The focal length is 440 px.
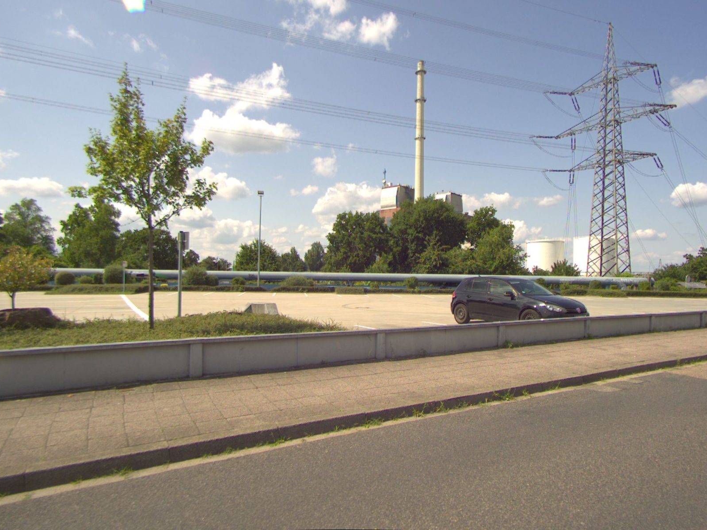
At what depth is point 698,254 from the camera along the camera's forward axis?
75919 mm

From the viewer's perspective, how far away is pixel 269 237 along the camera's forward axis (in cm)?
6967

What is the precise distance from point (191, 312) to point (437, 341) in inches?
172

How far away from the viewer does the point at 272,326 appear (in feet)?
21.2

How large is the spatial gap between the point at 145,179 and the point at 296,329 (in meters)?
3.29

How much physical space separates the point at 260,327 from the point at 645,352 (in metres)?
6.88

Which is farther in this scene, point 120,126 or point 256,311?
point 256,311

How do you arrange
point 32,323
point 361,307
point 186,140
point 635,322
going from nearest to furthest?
1. point 32,323
2. point 186,140
3. point 635,322
4. point 361,307

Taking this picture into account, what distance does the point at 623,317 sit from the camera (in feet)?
37.7

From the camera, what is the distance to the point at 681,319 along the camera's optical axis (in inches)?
512

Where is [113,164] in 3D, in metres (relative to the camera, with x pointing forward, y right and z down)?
(7.12, -3.94, -1.58)

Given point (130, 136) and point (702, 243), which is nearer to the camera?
point (130, 136)

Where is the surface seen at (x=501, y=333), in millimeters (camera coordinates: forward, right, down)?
(8881, 3010, 1339)

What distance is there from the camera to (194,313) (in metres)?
7.16

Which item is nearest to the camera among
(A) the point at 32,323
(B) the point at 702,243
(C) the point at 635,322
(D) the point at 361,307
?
(A) the point at 32,323

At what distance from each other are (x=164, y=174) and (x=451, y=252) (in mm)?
50717

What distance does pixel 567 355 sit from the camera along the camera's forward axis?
23.7ft

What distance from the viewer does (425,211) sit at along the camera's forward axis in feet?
258

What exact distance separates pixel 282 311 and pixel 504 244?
2033 inches

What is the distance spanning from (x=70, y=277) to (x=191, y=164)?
29480mm

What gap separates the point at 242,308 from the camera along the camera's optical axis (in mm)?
7813

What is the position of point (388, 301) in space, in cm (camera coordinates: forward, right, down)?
(1875, 151, 154)

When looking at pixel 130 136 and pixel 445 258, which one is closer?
pixel 130 136
